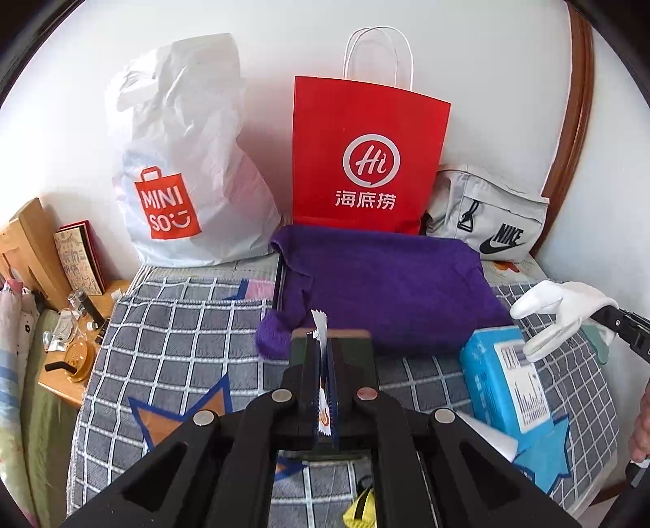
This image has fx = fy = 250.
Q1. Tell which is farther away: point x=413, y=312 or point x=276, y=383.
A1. Point x=413, y=312 lies farther out.

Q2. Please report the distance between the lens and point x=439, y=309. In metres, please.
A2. Looks like 0.335 meters.

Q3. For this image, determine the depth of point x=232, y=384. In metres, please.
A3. 0.243 meters.

